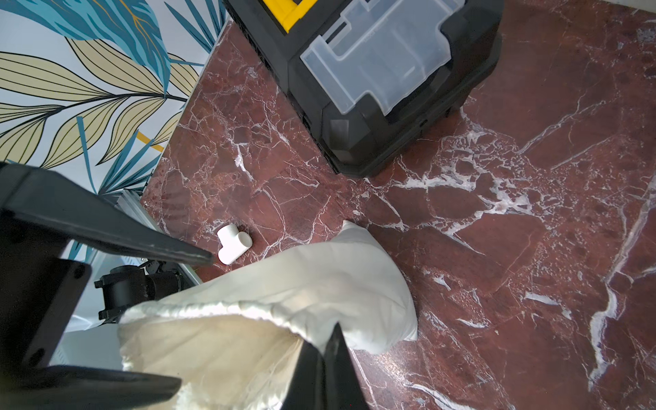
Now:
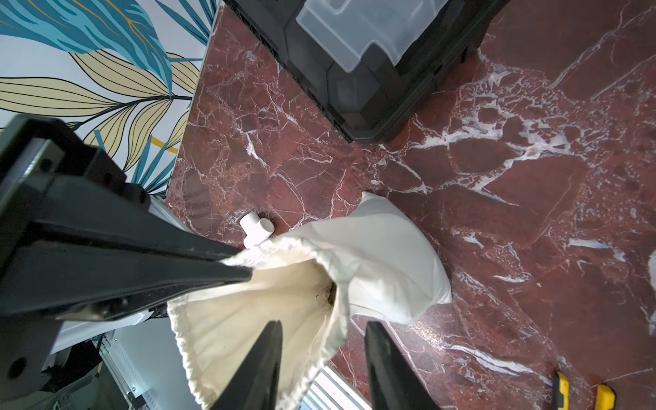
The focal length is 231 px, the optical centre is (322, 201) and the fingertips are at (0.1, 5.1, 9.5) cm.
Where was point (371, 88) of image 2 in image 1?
[361, 131]
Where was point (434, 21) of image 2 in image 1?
[423, 84]
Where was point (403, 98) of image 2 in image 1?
[390, 143]
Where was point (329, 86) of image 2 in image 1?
[323, 123]
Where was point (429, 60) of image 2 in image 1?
[416, 114]
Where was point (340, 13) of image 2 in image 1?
[341, 60]
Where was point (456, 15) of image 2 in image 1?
[442, 81]
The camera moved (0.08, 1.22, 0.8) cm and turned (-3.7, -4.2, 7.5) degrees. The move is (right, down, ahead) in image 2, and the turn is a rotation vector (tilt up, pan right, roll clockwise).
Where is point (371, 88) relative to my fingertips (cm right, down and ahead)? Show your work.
Match in image 1: (361, 131)
Lens distortion: small, but non-square pixels can throw off triangulation
Depth: about 20.7 cm
Right of the camera: about 4.4 cm
Down from the camera: about -9.5 cm
Offset = (right, down, depth) - fingertips = (4.4, -9.5, 20.7) - (0.1, 5.1, 9.5) = (4.3, -14.6, 11.2) cm
Between the fingers? no
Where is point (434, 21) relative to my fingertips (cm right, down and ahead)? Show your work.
Match in image 1: (423, 84)
Lens distortion: small, but non-square pixels can throw off triangulation
Depth: about 19.0 cm
Right of the camera: about 9.2 cm
Down from the camera: about -13.8 cm
Offset = (right, down, depth) - fingertips = (9.2, -13.8, 19.0) - (0.1, 5.1, 9.5) = (9.1, -18.9, 9.5) cm
Between the fingers? no
